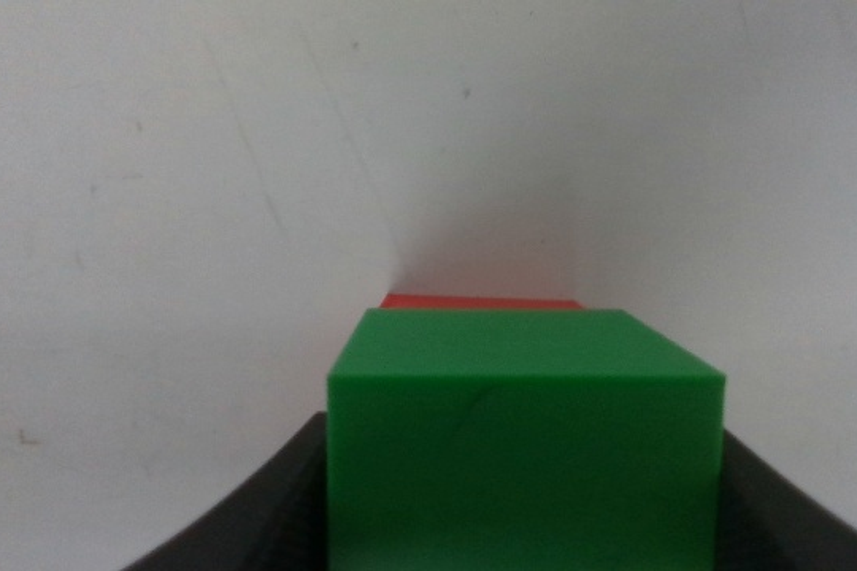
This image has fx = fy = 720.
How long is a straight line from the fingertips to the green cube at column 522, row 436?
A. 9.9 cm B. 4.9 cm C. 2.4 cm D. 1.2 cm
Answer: C.
